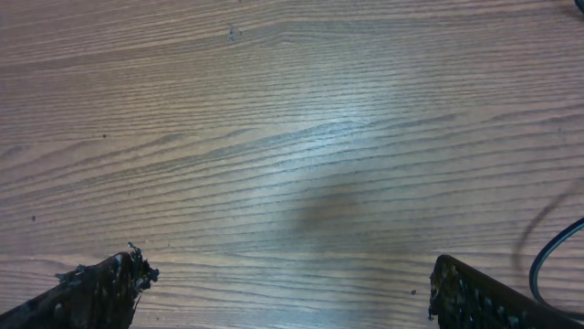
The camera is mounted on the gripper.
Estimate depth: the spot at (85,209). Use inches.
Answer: The spot at (85,209) sits about 12.1 in away.
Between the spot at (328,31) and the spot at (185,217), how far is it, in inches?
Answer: Best guess: 9.0 in.
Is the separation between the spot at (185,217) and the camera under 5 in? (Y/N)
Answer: N
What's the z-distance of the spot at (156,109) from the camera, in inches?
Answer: Looks like 11.9 in.
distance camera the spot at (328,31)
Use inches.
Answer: I'd estimate 11.1 in.
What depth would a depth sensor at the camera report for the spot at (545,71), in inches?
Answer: The camera is 10.0 in from the spot at (545,71).
